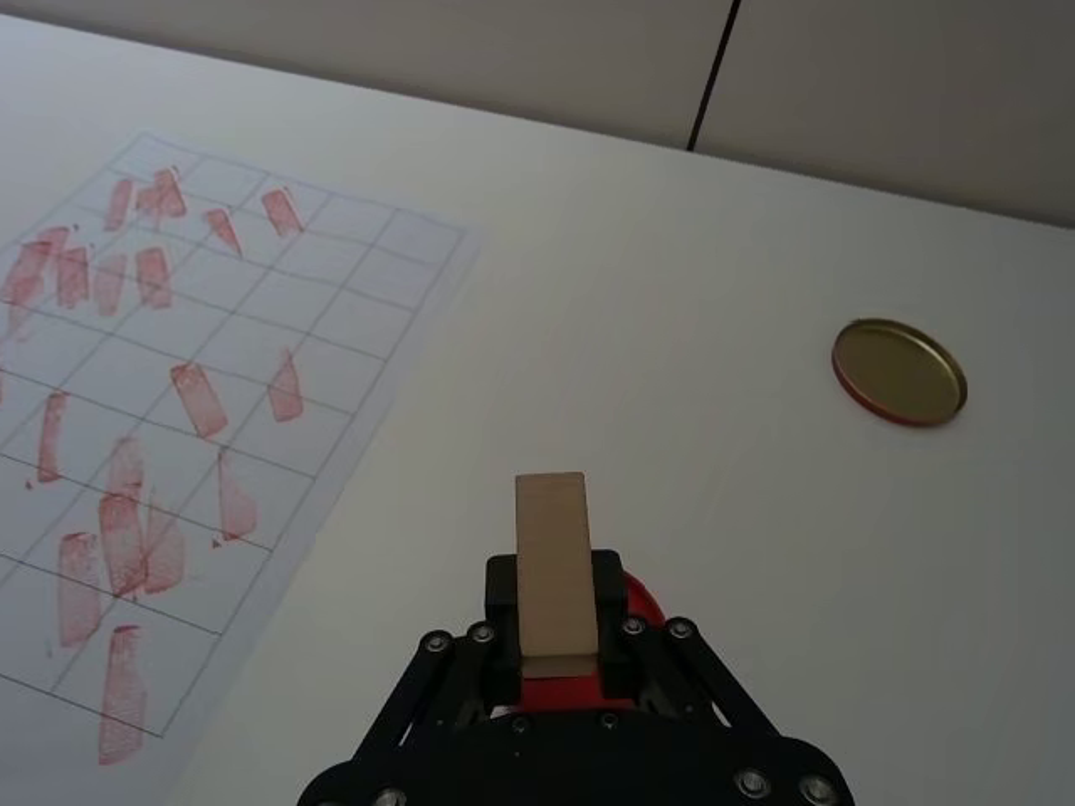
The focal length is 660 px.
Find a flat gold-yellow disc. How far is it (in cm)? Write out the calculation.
Position in the image: (899, 371)
Edge pixels: (834, 341), (962, 405)
Apparent span = √((962 − 834)² + (405 − 341)²) = 143 px
Actual span ≈ 6.6 cm
Distance from the camera = focal length × actual span ÷ apparent span = 660 × 6.6 ÷ 143 = 30.5 cm
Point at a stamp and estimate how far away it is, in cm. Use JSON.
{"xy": [555, 563], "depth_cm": 15.8}
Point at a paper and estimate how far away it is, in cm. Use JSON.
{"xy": [204, 387], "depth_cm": 28.0}
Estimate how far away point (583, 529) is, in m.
0.16
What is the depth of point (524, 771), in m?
0.11
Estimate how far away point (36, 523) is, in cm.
24.2
